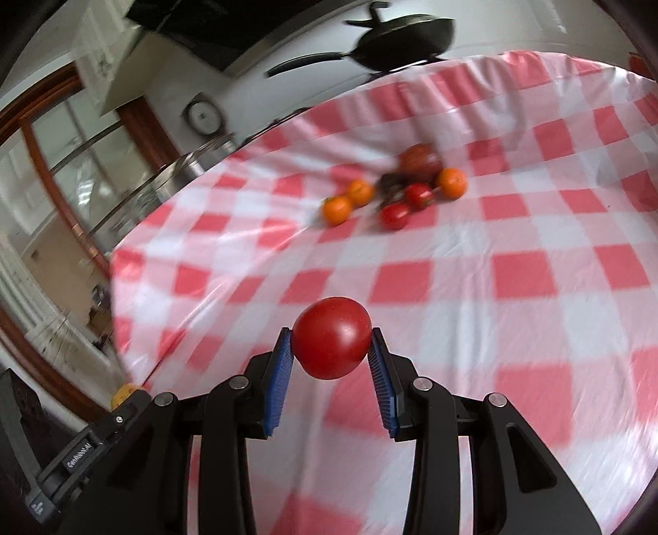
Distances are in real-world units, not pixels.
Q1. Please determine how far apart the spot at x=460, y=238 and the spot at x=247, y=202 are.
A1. 33.4 cm

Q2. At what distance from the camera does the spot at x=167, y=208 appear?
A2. 36.2 cm

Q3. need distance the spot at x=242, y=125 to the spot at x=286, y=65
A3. 76.6 cm

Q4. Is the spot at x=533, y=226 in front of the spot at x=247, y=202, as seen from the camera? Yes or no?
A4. Yes

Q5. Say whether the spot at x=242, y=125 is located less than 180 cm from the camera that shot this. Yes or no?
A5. Yes

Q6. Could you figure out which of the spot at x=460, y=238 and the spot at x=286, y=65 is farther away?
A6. The spot at x=286, y=65

